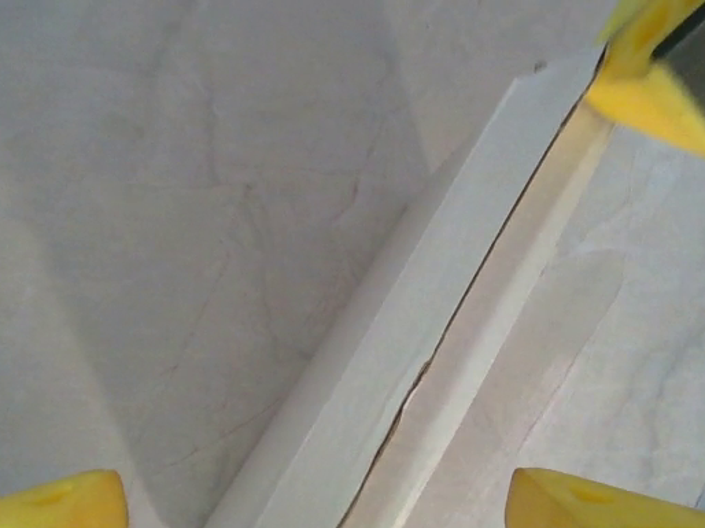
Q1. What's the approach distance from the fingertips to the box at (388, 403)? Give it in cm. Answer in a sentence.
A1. The approach-axis offset between the TCP and the box at (388, 403) is 3.8 centimetres.

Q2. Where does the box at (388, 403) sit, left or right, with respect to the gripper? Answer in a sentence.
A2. With the gripper as reference, the box at (388, 403) sits to the right.

